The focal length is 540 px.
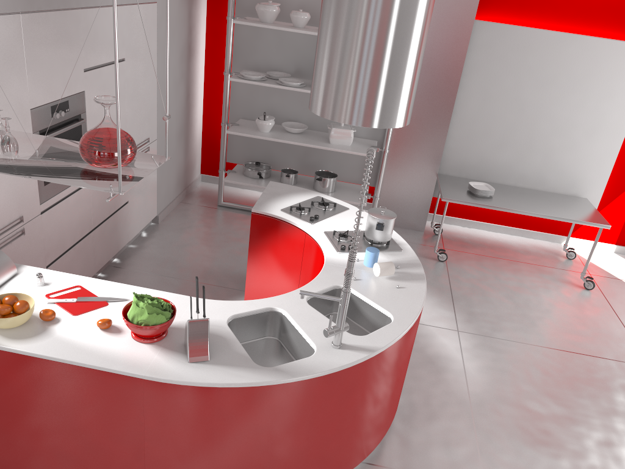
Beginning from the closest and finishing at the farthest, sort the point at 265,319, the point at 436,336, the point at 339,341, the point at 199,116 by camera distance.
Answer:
the point at 339,341, the point at 265,319, the point at 436,336, the point at 199,116

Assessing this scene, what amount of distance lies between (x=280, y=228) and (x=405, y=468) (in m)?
1.71

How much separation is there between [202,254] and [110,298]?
2.31m

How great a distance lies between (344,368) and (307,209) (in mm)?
1672

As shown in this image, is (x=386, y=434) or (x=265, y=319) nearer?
(x=265, y=319)

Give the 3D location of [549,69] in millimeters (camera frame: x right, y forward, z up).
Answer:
(2271, 5183, 1581)

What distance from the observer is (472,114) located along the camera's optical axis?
5.46 m

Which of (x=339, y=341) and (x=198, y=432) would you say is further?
(x=339, y=341)

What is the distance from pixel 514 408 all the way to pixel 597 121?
3.20 meters

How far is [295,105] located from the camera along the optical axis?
5.68m

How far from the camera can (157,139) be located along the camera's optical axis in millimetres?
5003

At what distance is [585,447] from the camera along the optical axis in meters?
3.35

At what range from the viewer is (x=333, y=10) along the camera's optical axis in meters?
2.98

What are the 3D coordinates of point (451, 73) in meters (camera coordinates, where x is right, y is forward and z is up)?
(1.36, 5.26, 1.56)

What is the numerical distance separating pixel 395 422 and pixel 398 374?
627 millimetres

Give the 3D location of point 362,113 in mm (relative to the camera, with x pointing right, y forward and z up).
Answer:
(289, 3101, 694)

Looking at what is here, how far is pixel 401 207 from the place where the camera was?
5909 millimetres

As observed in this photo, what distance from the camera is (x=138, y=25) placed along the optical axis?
4.22 m

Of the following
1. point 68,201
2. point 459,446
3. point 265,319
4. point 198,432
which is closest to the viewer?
point 198,432

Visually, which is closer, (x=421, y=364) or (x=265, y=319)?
(x=265, y=319)

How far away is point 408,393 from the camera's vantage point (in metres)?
3.59

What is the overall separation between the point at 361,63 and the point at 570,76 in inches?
124

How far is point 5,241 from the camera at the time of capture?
10.1ft
